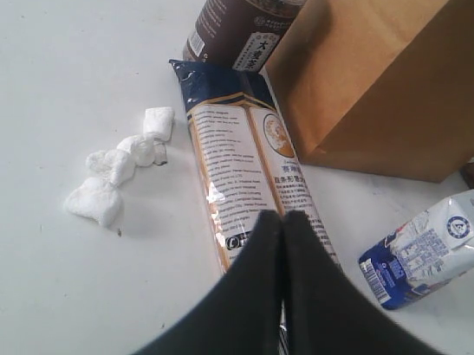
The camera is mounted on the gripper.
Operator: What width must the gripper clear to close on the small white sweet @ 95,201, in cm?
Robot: 2.7
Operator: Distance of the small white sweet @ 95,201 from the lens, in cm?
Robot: 25.0
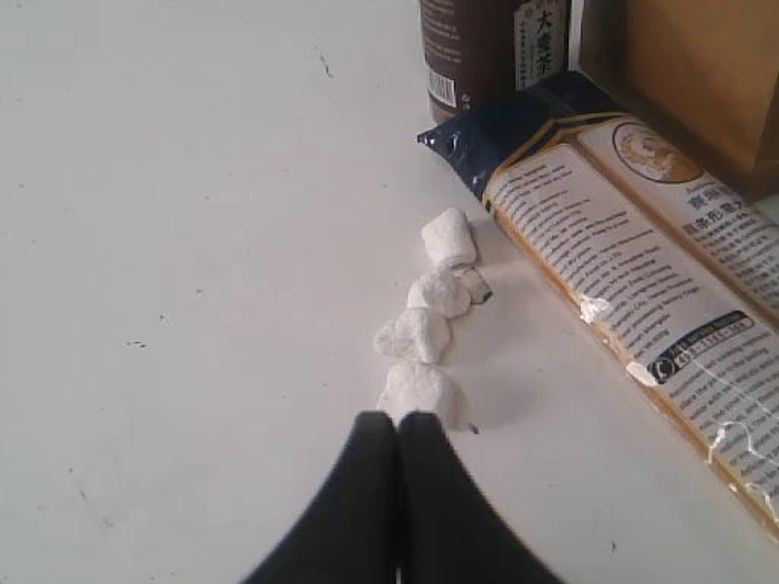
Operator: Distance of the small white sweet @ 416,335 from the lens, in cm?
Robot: 28.7
